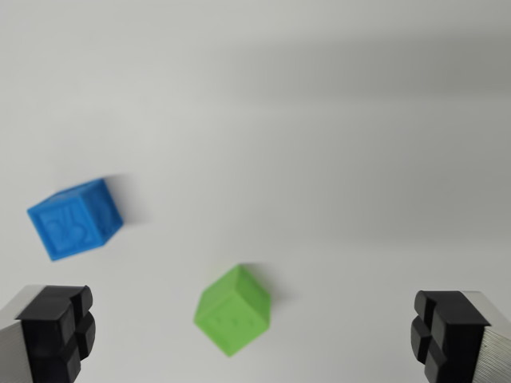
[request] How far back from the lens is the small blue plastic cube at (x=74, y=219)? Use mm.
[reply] 367 mm
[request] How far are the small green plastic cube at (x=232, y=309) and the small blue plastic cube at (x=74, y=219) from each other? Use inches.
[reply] 6.6 in
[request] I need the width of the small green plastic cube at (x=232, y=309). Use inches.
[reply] 3.0 in
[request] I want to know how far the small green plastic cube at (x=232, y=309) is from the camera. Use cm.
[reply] 38.6 cm
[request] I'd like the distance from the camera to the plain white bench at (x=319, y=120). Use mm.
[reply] 385 mm
